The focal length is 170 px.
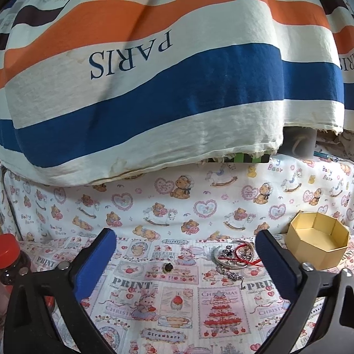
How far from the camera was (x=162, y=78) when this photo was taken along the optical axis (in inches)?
6.15

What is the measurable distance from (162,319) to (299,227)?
295 mm

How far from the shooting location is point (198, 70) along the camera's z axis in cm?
13.5

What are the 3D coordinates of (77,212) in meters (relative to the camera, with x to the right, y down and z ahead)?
(-0.189, 0.065, 0.271)

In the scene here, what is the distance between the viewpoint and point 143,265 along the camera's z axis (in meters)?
0.214

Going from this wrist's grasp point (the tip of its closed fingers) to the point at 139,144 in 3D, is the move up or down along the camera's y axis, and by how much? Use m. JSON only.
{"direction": "up", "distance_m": 0.074}

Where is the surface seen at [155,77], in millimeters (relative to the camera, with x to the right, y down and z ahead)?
(-25, -111, 162)

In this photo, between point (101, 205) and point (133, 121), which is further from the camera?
point (101, 205)

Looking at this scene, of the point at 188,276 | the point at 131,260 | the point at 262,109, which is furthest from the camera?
the point at 131,260

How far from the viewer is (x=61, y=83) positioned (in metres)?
0.134

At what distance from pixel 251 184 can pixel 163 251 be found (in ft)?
0.560

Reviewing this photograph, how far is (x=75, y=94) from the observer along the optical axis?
152 millimetres

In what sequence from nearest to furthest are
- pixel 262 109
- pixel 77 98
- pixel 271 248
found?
pixel 271 248 < pixel 262 109 < pixel 77 98

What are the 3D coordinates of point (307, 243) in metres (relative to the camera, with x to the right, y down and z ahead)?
(0.188, 0.095, 0.173)

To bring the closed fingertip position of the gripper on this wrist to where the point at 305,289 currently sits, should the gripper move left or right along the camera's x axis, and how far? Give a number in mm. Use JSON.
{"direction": "right", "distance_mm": 48}

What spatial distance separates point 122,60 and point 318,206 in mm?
422

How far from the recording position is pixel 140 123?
171 mm

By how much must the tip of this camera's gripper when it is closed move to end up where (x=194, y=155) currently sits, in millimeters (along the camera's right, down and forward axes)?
(12, -59, 34)

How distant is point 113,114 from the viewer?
0.187 meters

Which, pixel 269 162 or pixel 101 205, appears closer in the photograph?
pixel 269 162

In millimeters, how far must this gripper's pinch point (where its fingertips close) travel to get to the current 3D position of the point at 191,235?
158

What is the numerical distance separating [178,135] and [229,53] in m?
0.099

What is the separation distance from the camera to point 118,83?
18.1 centimetres

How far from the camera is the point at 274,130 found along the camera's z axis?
14.0 centimetres

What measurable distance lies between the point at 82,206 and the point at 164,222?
15.3 centimetres

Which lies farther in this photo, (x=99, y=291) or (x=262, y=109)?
(x=99, y=291)

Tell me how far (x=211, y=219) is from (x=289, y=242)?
14.4 cm
